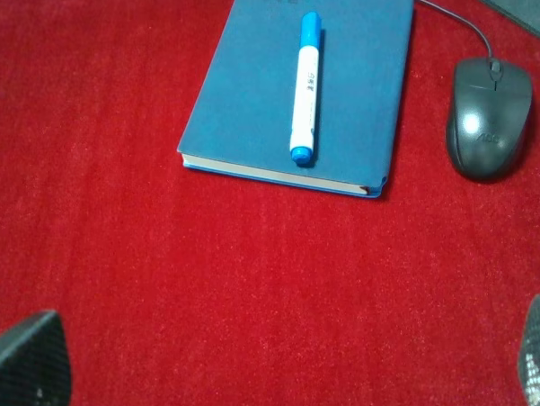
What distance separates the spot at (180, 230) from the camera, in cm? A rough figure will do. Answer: Around 39 cm.
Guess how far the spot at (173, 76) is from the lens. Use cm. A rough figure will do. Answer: Around 47 cm.
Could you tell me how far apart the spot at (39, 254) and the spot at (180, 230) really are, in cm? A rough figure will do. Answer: Around 10 cm.
